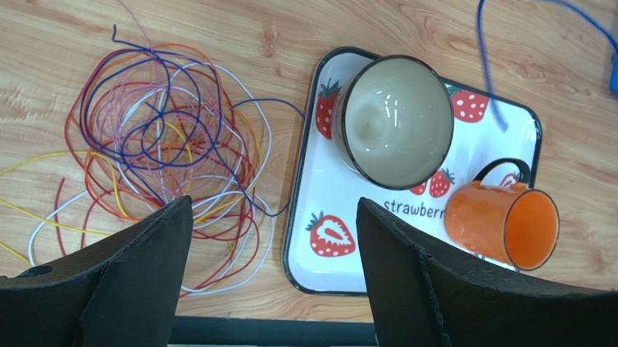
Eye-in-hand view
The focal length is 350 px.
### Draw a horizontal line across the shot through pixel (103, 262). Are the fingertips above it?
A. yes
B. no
A. yes

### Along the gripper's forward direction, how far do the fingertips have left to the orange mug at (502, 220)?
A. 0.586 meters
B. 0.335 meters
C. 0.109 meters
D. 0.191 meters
C. 0.109 meters

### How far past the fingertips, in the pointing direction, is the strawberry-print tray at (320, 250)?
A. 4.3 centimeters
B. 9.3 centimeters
B. 9.3 centimeters

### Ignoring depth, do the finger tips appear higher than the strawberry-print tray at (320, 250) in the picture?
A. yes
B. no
A. yes

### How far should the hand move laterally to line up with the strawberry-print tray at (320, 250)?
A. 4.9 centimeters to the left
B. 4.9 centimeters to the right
B. 4.9 centimeters to the right

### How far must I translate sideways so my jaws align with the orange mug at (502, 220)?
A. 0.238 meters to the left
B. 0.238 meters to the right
B. 0.238 meters to the right

